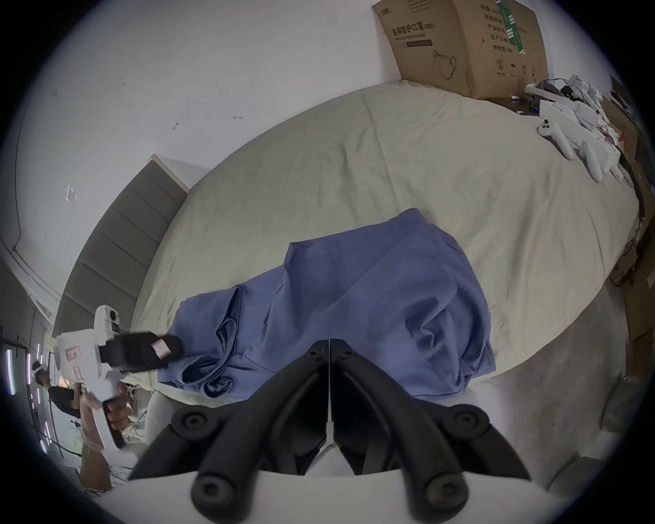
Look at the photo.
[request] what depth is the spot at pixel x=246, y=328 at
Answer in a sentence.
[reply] The distance from the camera to the spot at pixel x=246, y=328 is 23.9 cm.
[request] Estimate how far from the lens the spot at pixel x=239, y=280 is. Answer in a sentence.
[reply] The range from the camera to the spot at pixel x=239, y=280 is 30.0 cm.
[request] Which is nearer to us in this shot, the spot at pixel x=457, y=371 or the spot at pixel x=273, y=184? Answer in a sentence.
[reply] The nearer to the camera, of the spot at pixel x=457, y=371 and the spot at pixel x=273, y=184, is the spot at pixel x=457, y=371.
